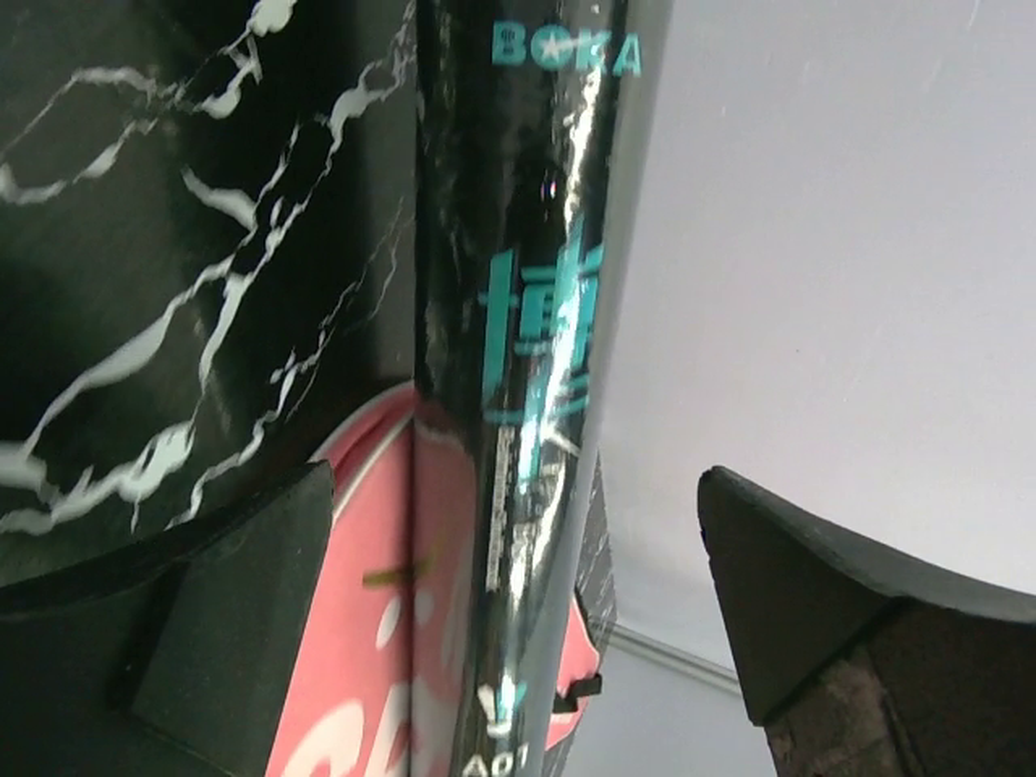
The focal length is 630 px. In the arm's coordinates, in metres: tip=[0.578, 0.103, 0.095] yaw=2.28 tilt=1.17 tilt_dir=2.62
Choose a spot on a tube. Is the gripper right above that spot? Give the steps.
Tube: at (523, 80)
Spot straight below the gripper: (263, 400)
Gap right in the picture ~ 0.031 m
Gap up in the picture ~ 0.081 m
Picture right, in the arm's axes = (cos(yaw), sin(yaw)) = (cos(2.28), sin(2.28)) = (-0.651, 0.759)
Picture up, in the arm's axes = (-sin(yaw), cos(yaw)) = (-0.759, -0.651)
Move = gap right * picture right + gap up * picture up = 0.031 * (-0.651, 0.759) + 0.081 * (-0.759, -0.651) = (-0.082, -0.029) m
Target = tip + move = (0.578, 0.103) + (-0.082, -0.029) = (0.496, 0.074) m
Distance to move = sqrt((-0.082)**2 + (-0.029)**2) = 0.087 m
Lined up (within 0.02 m)? 0.087 >= 0.02, so no
